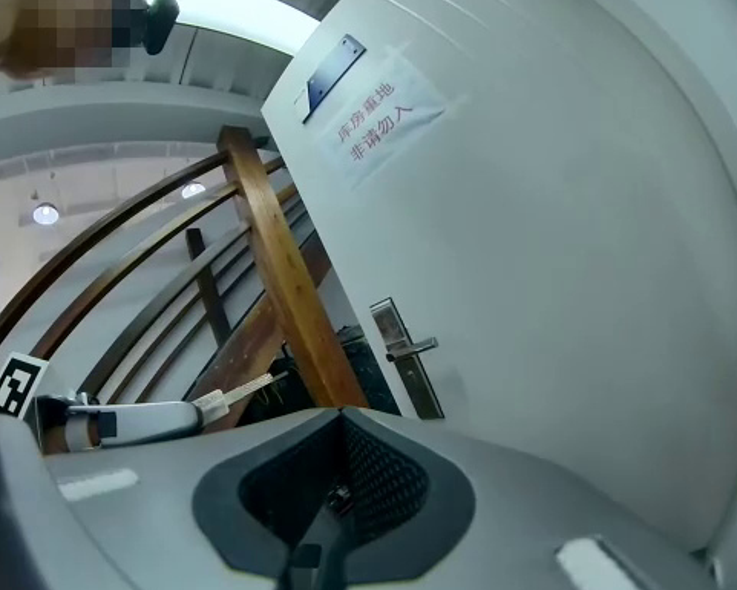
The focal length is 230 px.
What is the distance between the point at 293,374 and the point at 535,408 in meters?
1.216

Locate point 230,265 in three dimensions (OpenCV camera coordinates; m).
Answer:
(-1.402, -0.307, 2.103)

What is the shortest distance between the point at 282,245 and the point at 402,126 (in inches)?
25.91

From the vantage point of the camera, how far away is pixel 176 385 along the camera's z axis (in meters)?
1.429

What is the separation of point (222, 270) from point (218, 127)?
4.758 ft

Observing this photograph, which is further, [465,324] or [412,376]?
[412,376]

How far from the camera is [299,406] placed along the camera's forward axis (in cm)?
123.0

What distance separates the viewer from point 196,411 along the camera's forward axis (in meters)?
0.138

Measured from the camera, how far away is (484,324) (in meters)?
0.444

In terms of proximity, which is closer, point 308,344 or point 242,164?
point 308,344

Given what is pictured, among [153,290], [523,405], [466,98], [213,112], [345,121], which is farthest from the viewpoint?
[153,290]

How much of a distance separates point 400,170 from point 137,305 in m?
2.332

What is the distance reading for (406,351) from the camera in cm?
54.7

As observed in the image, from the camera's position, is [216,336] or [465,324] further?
[216,336]

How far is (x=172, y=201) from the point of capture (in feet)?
6.090

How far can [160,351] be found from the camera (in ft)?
4.662

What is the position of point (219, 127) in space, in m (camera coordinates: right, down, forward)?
(-0.767, -0.905, 0.926)

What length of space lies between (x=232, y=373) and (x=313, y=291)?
17.73 inches

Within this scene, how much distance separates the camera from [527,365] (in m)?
0.405

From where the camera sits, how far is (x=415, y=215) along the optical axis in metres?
0.481

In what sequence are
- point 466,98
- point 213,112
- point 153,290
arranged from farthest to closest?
point 153,290, point 213,112, point 466,98

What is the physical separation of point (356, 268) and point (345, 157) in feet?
0.966

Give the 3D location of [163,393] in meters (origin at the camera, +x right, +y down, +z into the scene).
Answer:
(-1.617, 0.784, 1.333)
